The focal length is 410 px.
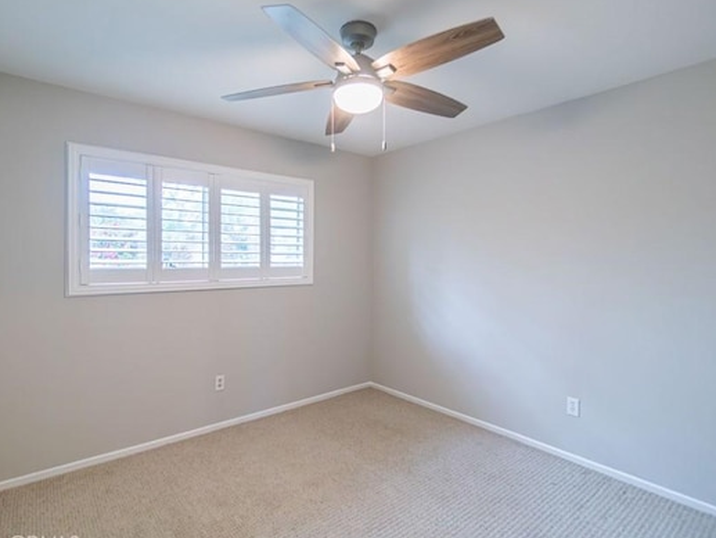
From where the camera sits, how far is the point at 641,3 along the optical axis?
5.86 ft

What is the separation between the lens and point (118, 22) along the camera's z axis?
1.84m

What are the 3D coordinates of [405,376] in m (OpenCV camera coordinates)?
(0.46, 1.07, 4.10)

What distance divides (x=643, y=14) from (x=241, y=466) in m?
3.34

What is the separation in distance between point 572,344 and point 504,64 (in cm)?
192

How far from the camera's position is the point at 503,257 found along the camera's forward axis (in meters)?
3.31

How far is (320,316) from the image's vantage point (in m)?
3.97

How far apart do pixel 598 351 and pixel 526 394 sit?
635 millimetres

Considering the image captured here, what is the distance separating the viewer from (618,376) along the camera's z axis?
2713mm

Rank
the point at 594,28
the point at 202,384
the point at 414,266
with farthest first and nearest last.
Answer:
the point at 414,266 → the point at 202,384 → the point at 594,28

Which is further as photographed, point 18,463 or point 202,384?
point 202,384

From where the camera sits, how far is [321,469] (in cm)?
272

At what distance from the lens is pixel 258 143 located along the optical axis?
3.45 m

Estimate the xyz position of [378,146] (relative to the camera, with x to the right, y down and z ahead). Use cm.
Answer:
(20, -120, 394)

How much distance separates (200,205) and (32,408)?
170 cm

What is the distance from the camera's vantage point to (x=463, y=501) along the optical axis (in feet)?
7.92

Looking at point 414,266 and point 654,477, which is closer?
point 654,477

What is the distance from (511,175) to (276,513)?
9.33ft

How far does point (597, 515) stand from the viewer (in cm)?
233

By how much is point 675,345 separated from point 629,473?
868 mm

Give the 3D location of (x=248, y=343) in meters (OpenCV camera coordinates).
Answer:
(-0.95, 0.63, 3.45)

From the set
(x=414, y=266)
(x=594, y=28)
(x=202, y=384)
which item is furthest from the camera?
(x=414, y=266)

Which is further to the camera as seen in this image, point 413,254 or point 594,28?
point 413,254
